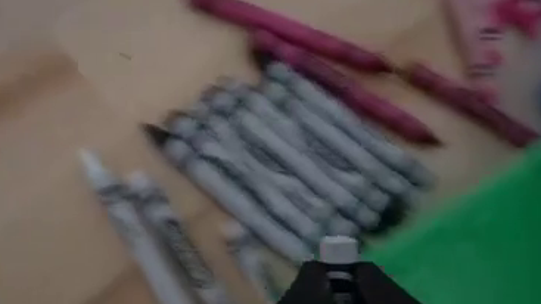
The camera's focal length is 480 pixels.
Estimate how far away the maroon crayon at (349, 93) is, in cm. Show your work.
True size ≈ 8.8 cm
Opposite edges: (252, 34), (434, 144)
Size in the image = √((434 - 252)² + (144 - 34)²) = 213 px
Distance from the camera = focal length × true size / size in the image = 480 × 8.8 / 213 = 19.8 cm
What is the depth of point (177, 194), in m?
0.179
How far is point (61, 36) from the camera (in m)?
0.182
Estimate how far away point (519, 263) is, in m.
0.200
